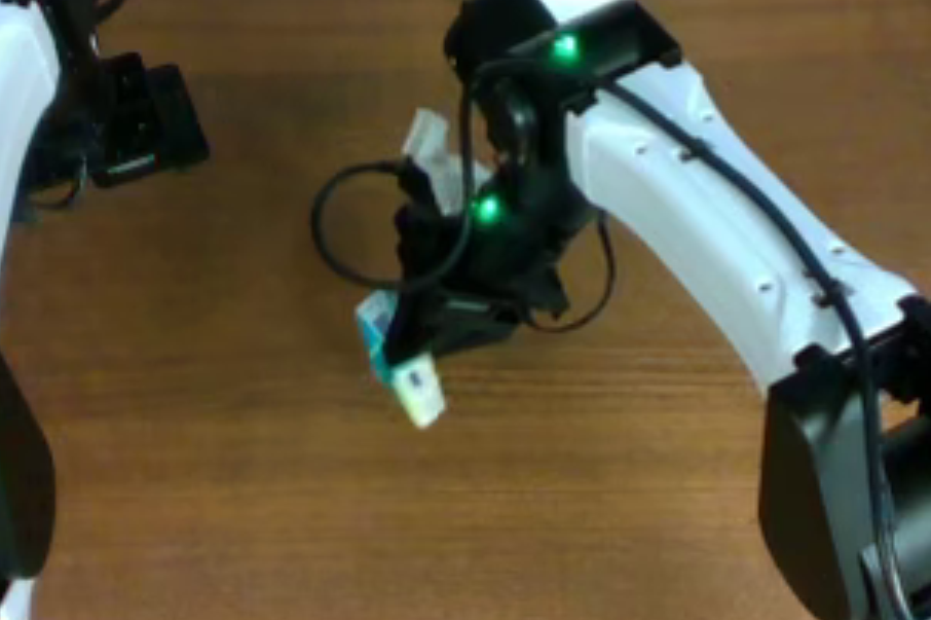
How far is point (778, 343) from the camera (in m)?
0.546
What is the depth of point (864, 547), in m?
0.542
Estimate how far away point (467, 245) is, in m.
0.773
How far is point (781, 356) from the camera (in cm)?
54.4
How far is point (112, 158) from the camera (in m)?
0.813
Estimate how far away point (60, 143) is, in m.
0.776
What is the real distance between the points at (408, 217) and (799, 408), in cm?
31.5
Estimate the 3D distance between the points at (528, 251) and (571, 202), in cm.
4.0
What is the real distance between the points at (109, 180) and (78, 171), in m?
0.021
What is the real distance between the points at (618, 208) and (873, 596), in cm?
20.7
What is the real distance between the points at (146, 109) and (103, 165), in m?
0.042
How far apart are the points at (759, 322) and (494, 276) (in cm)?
23.5
